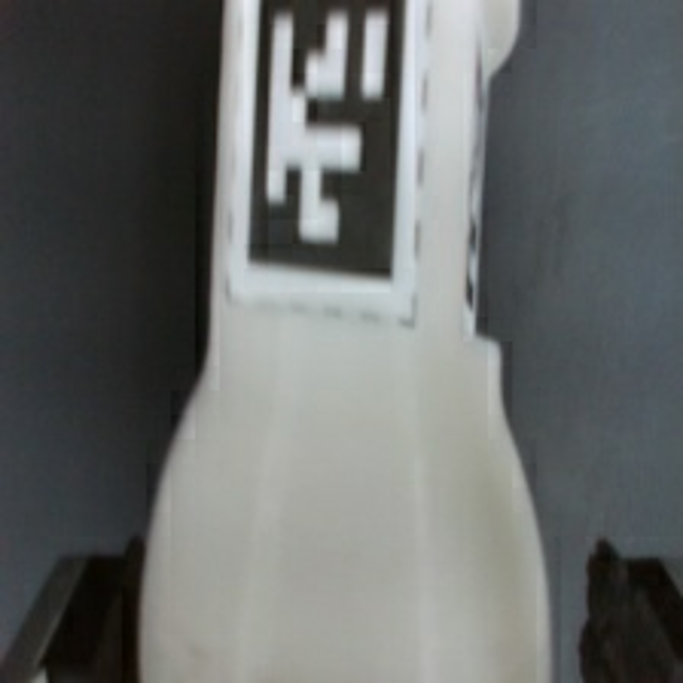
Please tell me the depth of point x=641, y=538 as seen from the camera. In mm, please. 113 millimetres
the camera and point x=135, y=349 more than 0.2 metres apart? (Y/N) N
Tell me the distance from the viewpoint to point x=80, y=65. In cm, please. 10 centimetres
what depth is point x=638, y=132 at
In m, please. 0.11 metres
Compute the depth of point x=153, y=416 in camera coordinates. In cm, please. 10 centimetres
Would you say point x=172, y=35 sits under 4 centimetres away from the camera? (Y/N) N
